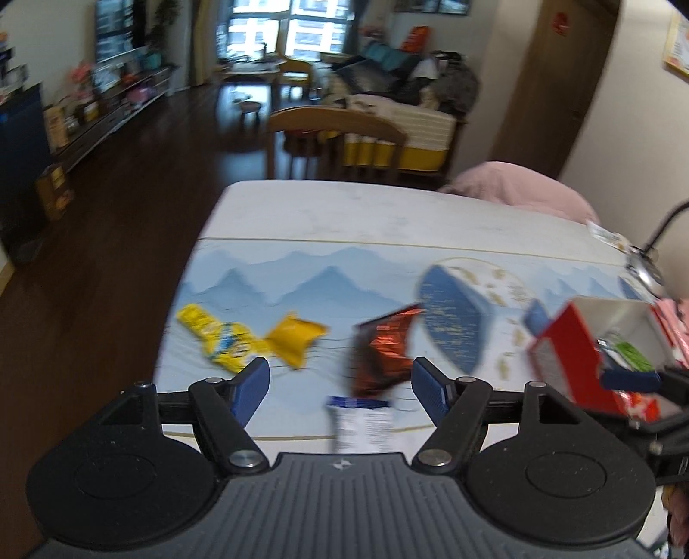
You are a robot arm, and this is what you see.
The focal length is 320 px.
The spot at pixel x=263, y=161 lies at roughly 2.20 m from the camera.
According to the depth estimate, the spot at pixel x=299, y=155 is 2.39 m from the camera.
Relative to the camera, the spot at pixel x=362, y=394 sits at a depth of 0.31 m.
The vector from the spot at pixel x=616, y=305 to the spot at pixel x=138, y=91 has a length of 3.84 m.
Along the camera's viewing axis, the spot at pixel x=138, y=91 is 2.40 m out.
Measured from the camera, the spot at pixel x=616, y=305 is 0.35 m away.
